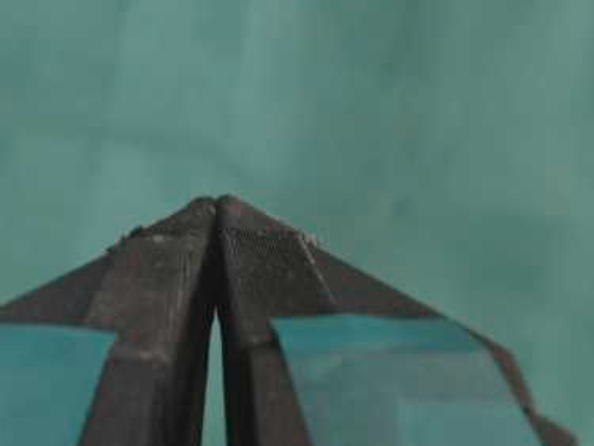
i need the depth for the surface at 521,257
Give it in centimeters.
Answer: 13.1
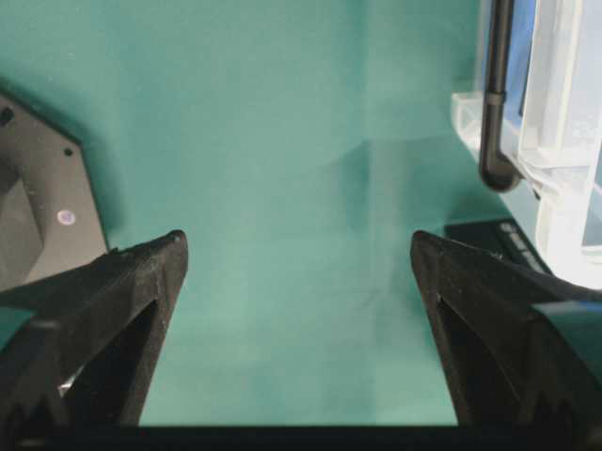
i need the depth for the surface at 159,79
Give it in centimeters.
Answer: 36.8
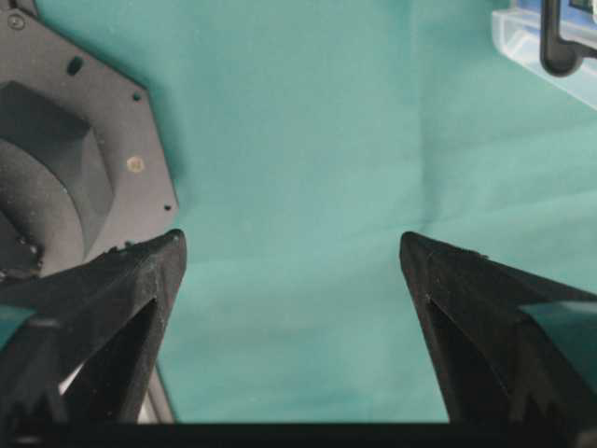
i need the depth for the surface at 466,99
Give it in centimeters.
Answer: 42.4
